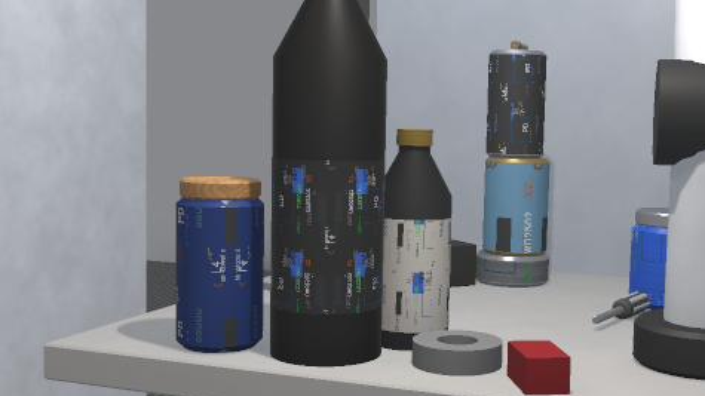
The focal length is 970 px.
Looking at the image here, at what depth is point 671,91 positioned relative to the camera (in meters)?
0.702

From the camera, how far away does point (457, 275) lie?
3.554ft

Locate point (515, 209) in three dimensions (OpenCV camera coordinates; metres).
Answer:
(0.183, 0.013, 1.076)

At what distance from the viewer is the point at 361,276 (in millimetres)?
738

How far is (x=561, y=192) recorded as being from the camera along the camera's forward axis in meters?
1.338

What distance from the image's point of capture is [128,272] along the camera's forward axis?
142.1cm

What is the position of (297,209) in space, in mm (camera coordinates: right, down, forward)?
(-40, 9, 730)

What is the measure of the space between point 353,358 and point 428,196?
0.141 m

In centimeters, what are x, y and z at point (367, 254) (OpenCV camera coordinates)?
(1.2, 4.3, 74.0)

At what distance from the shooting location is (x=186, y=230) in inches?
30.29

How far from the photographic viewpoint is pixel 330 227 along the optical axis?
726 millimetres

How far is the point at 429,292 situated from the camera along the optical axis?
784 millimetres

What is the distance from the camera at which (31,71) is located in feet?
4.022
